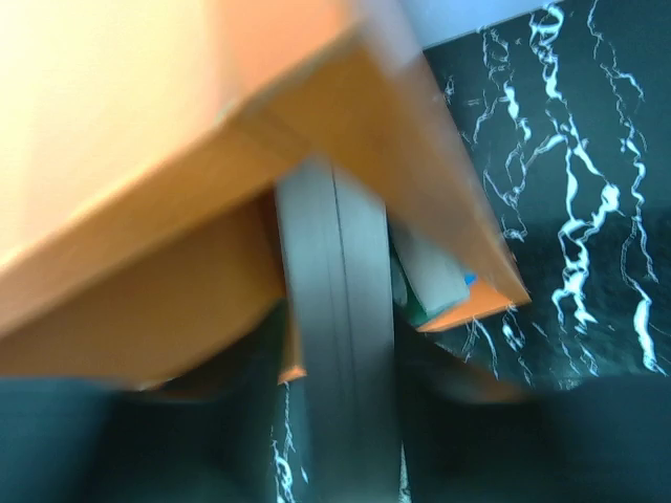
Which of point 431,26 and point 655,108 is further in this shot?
point 431,26

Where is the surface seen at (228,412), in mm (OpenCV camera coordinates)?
(-18, 25, 65)

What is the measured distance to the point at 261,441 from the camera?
0.09 meters

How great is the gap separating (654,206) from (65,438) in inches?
14.92

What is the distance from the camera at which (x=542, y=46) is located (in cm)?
35.9

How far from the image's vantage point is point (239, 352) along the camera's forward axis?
3.77 inches

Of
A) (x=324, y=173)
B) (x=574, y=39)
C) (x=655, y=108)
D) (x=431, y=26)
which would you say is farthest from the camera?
(x=431, y=26)

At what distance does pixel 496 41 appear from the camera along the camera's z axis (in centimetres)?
37.8

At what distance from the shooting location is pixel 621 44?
13.05 inches

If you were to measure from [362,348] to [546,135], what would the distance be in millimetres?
320

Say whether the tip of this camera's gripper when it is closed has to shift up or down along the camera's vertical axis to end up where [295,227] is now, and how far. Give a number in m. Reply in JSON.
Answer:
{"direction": "up", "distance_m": 0.026}

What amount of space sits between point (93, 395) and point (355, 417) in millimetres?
84

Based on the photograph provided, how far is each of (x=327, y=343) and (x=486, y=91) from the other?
1.147ft

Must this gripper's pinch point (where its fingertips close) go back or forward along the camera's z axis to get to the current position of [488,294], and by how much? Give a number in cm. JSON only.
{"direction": "forward", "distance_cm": 18.5}

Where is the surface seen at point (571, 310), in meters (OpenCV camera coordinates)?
(0.182, 0.043, 0.318)

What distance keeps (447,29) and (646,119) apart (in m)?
0.20

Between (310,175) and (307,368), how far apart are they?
49mm

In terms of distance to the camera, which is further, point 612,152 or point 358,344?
point 612,152

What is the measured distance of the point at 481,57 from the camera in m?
0.38

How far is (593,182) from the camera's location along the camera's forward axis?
12.80 inches

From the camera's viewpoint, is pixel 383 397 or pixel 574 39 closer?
pixel 383 397

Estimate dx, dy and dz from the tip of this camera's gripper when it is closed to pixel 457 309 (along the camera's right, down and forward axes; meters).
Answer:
(0.100, 0.025, 0.193)

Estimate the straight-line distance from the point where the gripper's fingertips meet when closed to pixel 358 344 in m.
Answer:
0.04

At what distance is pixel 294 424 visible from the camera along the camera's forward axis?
1.352 ft

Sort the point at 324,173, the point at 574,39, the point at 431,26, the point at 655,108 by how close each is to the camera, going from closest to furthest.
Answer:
the point at 324,173, the point at 655,108, the point at 574,39, the point at 431,26

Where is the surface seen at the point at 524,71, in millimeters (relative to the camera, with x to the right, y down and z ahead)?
(165, -164, 363)

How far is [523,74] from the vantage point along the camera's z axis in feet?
1.19
